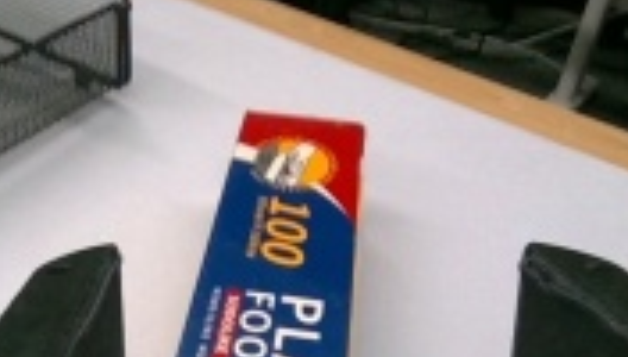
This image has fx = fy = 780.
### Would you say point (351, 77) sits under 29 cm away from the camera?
No.

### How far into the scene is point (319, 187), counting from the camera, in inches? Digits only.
11.8

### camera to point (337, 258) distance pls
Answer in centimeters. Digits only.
26.7

